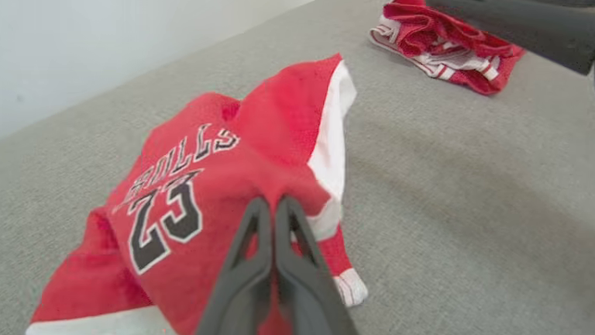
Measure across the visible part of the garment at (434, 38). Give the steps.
Physical size ≈ 14.4 cm
Edge pixels: (383, 9), (507, 81)
Size in the image = √((507 − 383)² + (81 − 9)²) = 143 px
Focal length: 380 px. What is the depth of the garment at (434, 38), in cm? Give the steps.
Distance from the camera = focal length × physical size ÷ size in the image = 380 × 14.4 ÷ 143 = 38.3 cm
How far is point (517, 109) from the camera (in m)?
0.344
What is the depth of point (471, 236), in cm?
23.8
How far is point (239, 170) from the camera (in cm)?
11.5
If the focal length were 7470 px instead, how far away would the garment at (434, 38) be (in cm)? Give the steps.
Distance from the camera = focal length × physical size ÷ size in the image = 7470 × 14.4 ÷ 143 = 752.2 cm
